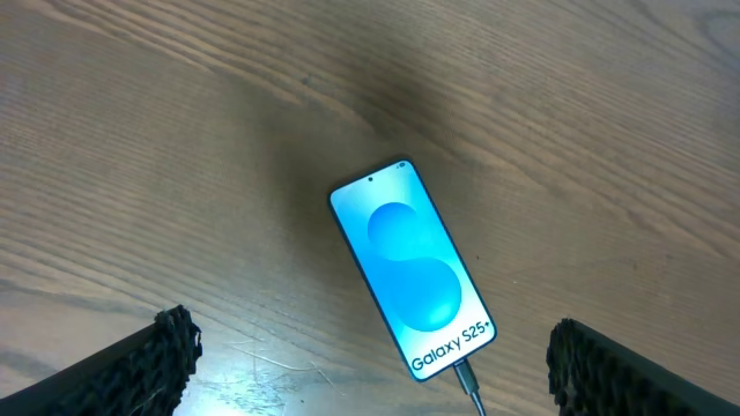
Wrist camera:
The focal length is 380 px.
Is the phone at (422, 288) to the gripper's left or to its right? right
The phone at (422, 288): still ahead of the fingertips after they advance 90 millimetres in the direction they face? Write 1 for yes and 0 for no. 1
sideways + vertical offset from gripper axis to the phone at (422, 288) 38 millimetres to the right and 107 millimetres down
